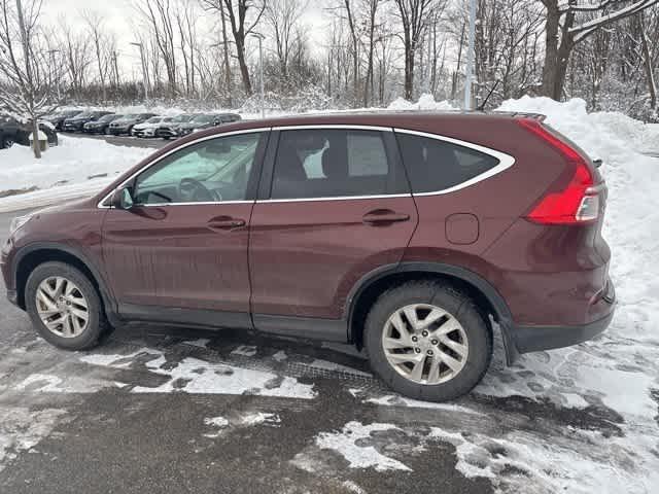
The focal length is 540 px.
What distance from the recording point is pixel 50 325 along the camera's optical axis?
13.9 feet

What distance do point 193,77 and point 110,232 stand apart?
58.1m

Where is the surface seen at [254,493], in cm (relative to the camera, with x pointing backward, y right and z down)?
(-258, -36, 119)

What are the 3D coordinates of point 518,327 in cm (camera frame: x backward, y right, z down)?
(-309, 109, 46)

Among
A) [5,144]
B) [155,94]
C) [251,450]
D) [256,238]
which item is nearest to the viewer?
[251,450]

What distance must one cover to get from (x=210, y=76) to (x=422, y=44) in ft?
79.5

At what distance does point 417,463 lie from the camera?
277 centimetres

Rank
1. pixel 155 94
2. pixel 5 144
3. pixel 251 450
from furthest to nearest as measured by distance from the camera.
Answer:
pixel 155 94
pixel 5 144
pixel 251 450

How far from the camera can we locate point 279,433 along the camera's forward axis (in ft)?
10.0

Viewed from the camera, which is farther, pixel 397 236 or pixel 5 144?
pixel 5 144

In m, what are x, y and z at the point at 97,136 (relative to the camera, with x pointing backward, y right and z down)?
(-34.53, -14.92, -7.11)

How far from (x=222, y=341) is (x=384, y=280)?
5.46 feet

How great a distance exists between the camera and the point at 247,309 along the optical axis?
11.9ft

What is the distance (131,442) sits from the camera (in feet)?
9.90

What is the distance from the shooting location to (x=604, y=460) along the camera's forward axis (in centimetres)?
276

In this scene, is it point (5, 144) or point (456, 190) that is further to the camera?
point (5, 144)

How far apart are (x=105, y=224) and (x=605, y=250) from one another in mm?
3383

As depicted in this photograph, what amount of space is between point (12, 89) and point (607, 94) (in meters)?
32.5

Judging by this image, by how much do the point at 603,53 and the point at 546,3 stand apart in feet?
77.7

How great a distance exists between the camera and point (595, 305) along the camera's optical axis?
10.1 ft

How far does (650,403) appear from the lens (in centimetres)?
330

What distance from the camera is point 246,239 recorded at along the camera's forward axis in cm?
349

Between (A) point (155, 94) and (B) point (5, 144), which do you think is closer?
(B) point (5, 144)
